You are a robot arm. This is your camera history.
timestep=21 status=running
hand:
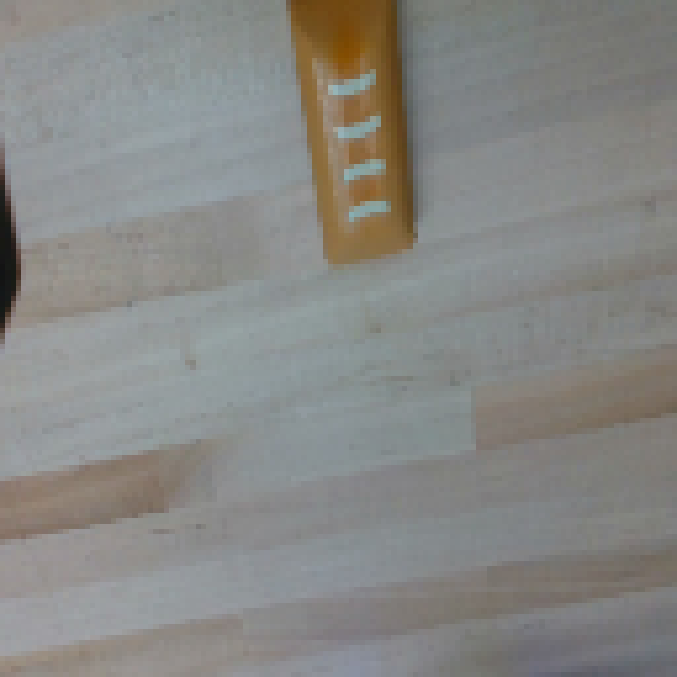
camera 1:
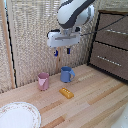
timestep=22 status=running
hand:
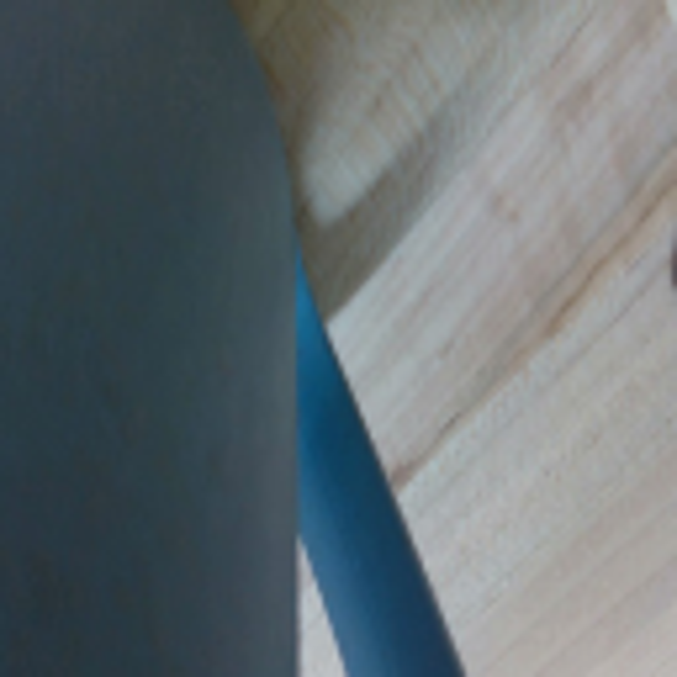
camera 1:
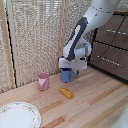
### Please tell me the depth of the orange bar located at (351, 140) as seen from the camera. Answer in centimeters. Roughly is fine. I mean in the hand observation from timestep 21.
30

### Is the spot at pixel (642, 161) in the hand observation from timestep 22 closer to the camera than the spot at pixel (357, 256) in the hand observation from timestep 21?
Yep

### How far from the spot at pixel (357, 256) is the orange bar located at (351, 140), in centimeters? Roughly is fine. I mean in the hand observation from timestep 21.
4

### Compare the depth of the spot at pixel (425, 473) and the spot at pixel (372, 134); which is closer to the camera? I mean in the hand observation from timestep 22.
spot at pixel (372, 134)

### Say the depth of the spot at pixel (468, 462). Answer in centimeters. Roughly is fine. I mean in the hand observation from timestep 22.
13

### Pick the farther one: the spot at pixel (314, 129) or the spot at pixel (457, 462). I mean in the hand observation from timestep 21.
spot at pixel (457, 462)

